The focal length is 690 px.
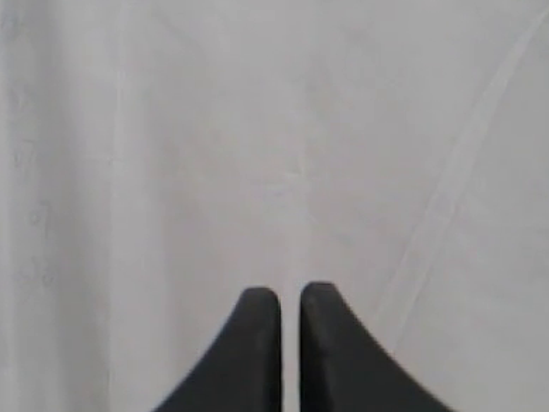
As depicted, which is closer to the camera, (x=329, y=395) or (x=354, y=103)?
(x=329, y=395)

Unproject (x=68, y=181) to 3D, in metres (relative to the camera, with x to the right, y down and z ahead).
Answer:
(-0.229, -0.028, 0.769)

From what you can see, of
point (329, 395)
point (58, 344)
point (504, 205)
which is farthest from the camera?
point (58, 344)

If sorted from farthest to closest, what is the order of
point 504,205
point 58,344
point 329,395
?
point 58,344 > point 504,205 > point 329,395

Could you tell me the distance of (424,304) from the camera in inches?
27.99

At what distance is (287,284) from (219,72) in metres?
0.235

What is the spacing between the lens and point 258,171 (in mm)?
732

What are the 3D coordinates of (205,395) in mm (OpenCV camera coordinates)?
(-8, 22, 81)

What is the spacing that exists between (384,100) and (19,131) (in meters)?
0.408

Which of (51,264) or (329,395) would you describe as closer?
(329,395)

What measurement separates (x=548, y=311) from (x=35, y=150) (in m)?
0.565

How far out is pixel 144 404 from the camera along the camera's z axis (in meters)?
0.772

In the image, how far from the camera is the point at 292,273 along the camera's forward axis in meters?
0.731

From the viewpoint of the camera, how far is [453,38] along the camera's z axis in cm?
69.5

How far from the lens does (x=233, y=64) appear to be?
731 mm

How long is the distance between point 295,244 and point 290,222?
0.024 m

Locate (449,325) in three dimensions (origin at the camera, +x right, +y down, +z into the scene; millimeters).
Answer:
(175, 119, 709)

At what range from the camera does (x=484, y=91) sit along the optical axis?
69.2 centimetres

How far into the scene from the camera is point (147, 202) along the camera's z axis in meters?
0.755

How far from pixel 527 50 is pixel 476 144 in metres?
0.104

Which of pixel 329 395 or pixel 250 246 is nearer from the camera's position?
pixel 329 395

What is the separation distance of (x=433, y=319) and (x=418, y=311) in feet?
0.056

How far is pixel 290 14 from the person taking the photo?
0.719 meters
